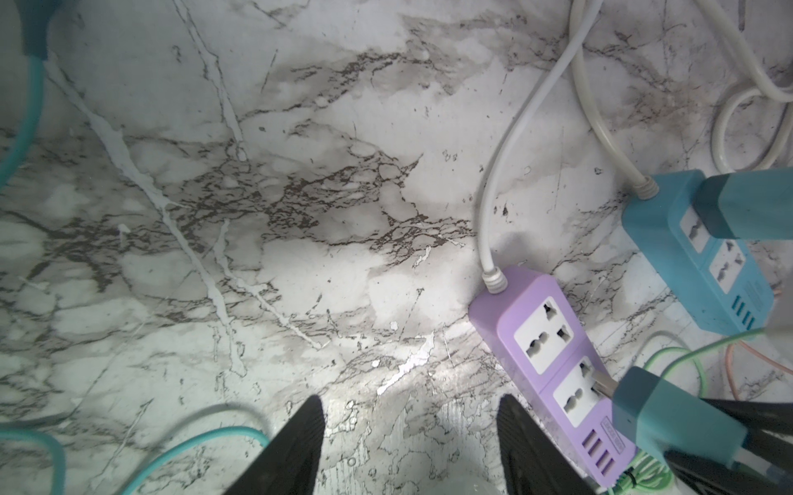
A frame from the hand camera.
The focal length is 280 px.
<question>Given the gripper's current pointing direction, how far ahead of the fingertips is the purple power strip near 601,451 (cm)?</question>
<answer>4.6 cm.</answer>
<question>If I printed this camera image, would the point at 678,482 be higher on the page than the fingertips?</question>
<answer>No.</answer>
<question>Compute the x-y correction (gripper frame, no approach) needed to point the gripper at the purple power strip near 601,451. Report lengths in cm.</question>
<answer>13.1 cm to the right, 10.6 cm down.</answer>
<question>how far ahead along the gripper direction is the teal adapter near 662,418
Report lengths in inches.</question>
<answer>0.8 in.</answer>
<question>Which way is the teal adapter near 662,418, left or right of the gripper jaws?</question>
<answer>Right.</answer>
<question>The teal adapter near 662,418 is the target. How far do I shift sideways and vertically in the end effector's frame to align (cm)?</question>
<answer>11.9 cm to the right, 3.4 cm down.</answer>
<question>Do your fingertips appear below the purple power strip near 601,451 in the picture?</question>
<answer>No.</answer>
